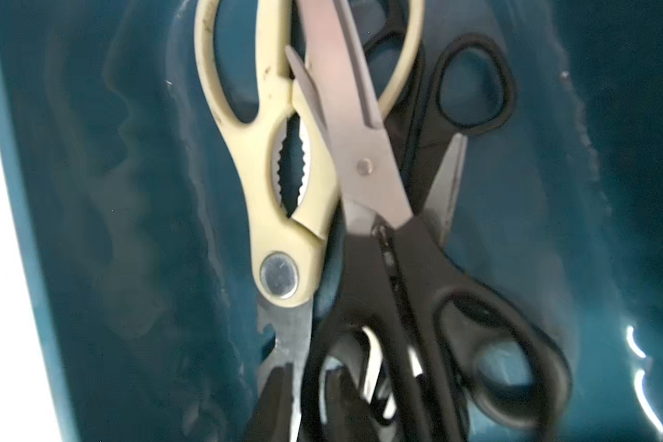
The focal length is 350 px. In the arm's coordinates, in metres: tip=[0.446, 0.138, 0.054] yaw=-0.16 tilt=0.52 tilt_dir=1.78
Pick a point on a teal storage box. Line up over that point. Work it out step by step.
Teal storage box: at (75, 146)
Where the gripper would land: (309, 374)
Error right in the picture ≈ -0.064 m
Error up in the picture ≈ 0.060 m
Picture right, in the arm's axes = (cos(yaw), sin(yaw)) = (cos(-0.16), sin(-0.16)) = (0.987, -0.159)
Picture up, in the arm's axes = (-sin(yaw), cos(yaw)) = (0.159, 0.987)
Move = error right · picture right + error up · picture up = -0.064 · (0.987, -0.159) + 0.060 · (0.159, 0.987) = (-0.054, 0.069) m
Goal = tip + move = (0.446, 0.138) + (-0.054, 0.069) = (0.392, 0.207) m
Distance to move = √((-0.054)² + 0.069²) = 0.088 m
Lined up before moving (within 0.02 m)? 0.088 ≥ 0.02, so no
